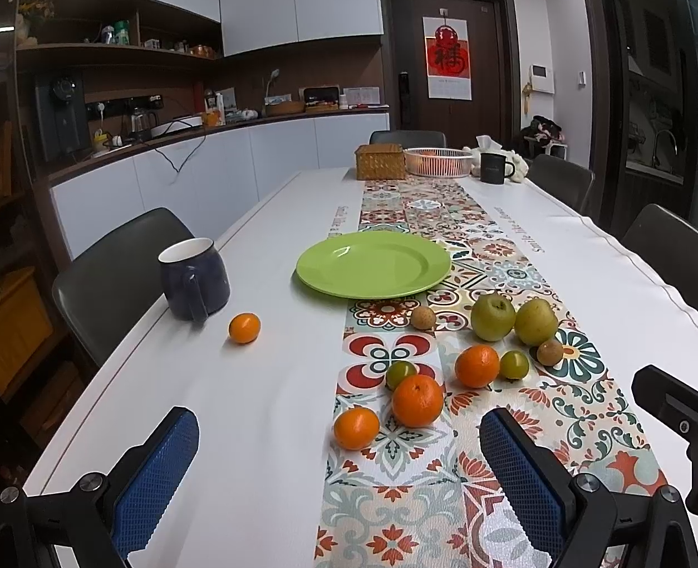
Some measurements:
Q: What distance separates the point at (221, 328) from the camera in centimetres? Leave out the unit.
A: 39.6
Q: Figure out whether the table seen at (254, 397) or the patterned runner seen at (392, 537) is nearer the camera.
A: patterned runner
Q: Camera-to-mug seen at (193, 278) range in centimetres? Leave out the unit.
A: 36.8
Q: Tell which is farther away: the point at (257, 435) or the point at (140, 552).
A: point at (257, 435)
Q: Give me the depth of the point at (283, 135). Use centimetres. Leave out the unit.
A: 200.9
Q: How much farther than the point at (311, 270) is the point at (424, 120) from the camera in centimetres? Leave out the unit.
A: 183.8
